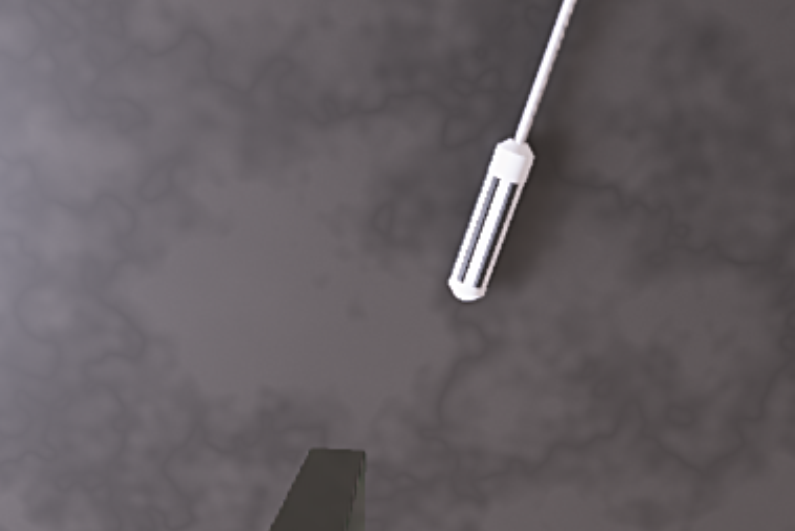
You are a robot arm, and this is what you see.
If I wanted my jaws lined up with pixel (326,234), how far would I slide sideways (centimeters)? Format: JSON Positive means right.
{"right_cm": -6.1}

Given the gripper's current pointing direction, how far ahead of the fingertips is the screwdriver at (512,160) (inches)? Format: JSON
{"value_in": 5.5}

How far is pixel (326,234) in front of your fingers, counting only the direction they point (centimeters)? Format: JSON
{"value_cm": 14.8}

